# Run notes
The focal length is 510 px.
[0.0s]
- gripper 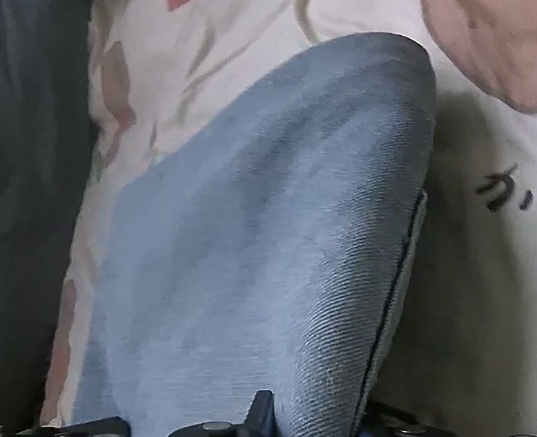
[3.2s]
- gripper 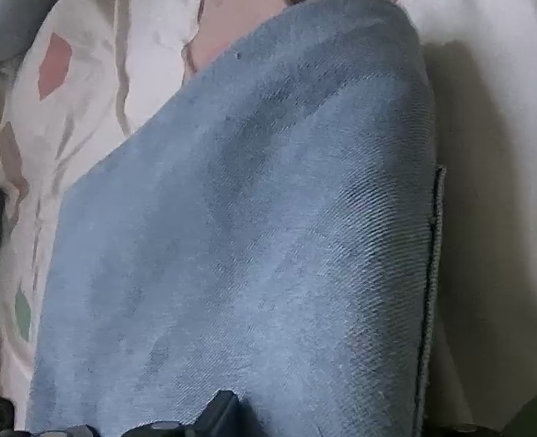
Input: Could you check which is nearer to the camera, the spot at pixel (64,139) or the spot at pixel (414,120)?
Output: spot at pixel (414,120)
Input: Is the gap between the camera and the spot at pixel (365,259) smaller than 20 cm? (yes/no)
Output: yes
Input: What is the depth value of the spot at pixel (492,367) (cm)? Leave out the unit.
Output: 13.6
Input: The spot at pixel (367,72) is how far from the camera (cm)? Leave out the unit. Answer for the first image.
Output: 16.1
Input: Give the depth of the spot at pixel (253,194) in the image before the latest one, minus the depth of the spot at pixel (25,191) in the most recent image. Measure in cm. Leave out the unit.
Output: -43.7
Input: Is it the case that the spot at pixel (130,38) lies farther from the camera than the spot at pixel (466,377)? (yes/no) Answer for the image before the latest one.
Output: yes
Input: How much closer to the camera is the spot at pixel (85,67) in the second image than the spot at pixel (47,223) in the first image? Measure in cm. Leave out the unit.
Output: 14.4
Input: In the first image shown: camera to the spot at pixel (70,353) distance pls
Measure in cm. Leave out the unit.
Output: 57.9
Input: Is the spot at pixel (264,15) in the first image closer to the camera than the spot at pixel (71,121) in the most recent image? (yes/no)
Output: yes
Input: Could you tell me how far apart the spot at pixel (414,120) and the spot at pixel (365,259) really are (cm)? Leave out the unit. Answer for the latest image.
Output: 4.1
